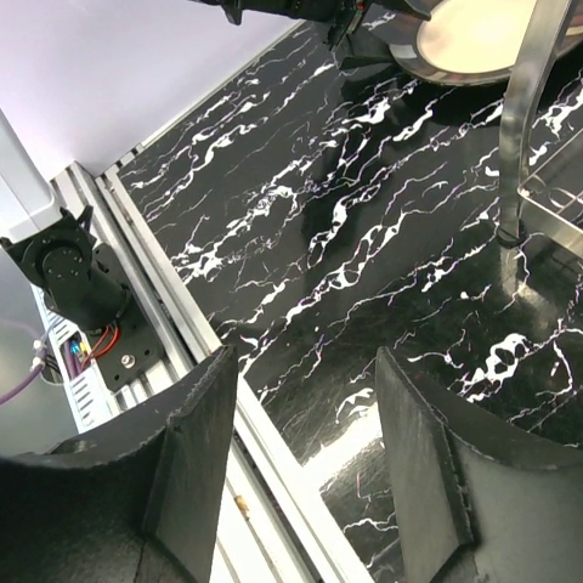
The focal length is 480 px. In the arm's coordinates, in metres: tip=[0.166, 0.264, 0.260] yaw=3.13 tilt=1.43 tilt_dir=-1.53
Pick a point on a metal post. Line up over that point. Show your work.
Metal post: at (522, 102)
Spot straight below the gripper: (428, 489)
Error right in the image ≈ 0.108 m
Error up in the image ≈ 0.190 m
Image right, in the arm's axes = (cos(yaw), sin(yaw)) = (cos(3.13), sin(3.13)) = (-1.000, 0.012)
Image up, in the arm's axes = (-sin(yaw), cos(yaw)) = (-0.012, -1.000)
Move = error right * image right + error up * image up = 0.108 * (-1.000, 0.012) + 0.190 * (-0.012, -1.000) = (-0.110, -0.189) m
New position = tip + move = (0.166, 0.264) + (-0.110, -0.189) = (0.056, 0.075) m
Length of the move = sqrt((-0.110)^2 + (-0.189)^2) = 0.219 m
Lined up before moving (within 0.02 m)? 0.219 >= 0.02, so no
